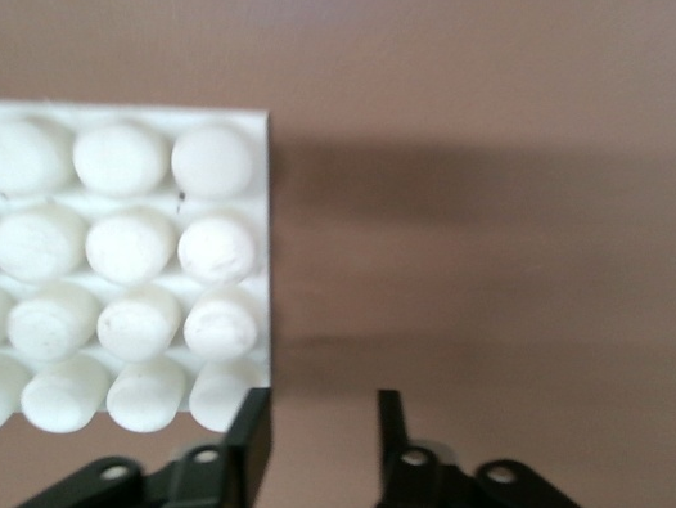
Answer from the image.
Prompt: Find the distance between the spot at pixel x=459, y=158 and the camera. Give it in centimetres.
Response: I'd estimate 18.9 cm.

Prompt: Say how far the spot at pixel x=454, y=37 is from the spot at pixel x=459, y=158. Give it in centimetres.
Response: Roughly 4.4 cm in a straight line.

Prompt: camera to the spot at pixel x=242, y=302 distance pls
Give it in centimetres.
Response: 18.6 cm, roughly.

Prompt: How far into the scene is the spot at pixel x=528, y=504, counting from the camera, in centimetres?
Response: 9.9 cm.

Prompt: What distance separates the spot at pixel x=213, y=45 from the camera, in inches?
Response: The depth is 6.8 in.

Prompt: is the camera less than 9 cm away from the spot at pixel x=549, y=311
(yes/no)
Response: no

